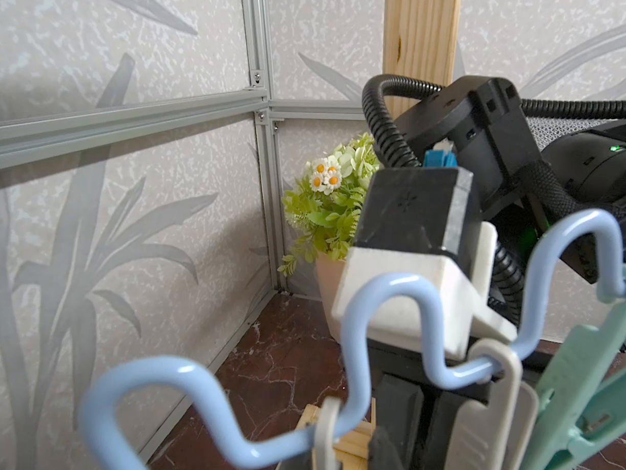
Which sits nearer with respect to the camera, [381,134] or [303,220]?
[381,134]

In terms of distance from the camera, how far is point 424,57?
0.743ft

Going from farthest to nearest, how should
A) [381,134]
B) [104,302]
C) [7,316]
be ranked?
1. [104,302]
2. [7,316]
3. [381,134]

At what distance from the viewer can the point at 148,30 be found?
1.508 ft

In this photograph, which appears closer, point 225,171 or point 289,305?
point 225,171

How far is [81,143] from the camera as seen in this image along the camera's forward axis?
0.346 meters

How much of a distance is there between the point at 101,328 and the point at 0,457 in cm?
13.6

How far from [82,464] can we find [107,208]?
283 millimetres

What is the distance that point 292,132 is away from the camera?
2.295 feet

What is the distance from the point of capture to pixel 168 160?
51.0 cm

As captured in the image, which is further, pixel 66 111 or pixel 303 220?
pixel 303 220

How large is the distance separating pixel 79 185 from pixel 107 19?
6.84 inches

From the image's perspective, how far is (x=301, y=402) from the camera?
518 mm

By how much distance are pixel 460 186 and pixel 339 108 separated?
0.582m

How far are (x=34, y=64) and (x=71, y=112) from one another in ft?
0.152

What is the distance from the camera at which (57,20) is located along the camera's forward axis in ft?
1.192

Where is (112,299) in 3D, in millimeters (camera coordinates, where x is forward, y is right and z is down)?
(442, -243, 75)

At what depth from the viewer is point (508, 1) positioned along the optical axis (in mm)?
512

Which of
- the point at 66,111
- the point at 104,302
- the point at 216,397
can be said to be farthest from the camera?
the point at 104,302

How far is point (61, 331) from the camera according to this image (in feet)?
1.274

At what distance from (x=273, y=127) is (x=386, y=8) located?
1.608 ft

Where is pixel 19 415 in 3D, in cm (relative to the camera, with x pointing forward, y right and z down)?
(35.4, -28.4, 16.6)

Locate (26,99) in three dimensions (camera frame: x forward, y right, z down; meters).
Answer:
(0.344, -0.257, -0.114)
